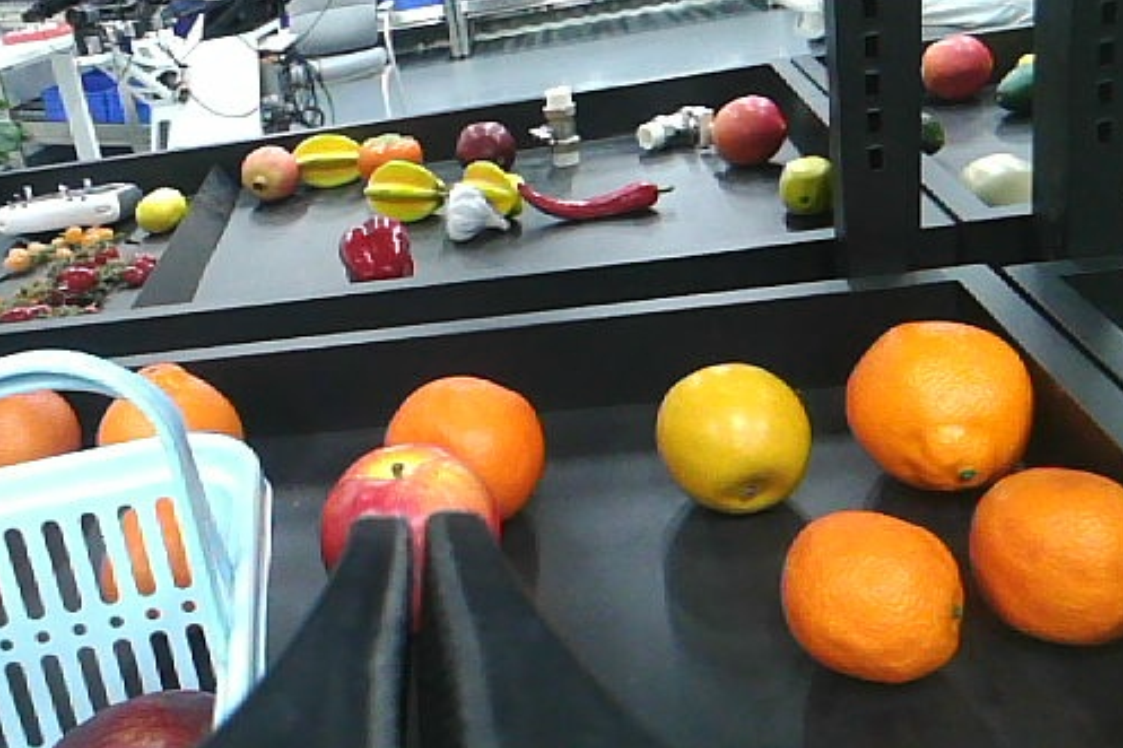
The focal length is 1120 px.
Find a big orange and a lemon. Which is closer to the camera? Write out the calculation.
Big orange: pixel (1054, 532), depth ~ 47.5 cm
Lemon: pixel (733, 425), depth ~ 60.4 cm
Comparison: 47.5 < 60.4
Closer to the camera: big orange
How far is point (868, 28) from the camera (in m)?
0.706
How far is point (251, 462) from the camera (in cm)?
46.1
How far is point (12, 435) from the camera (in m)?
0.775
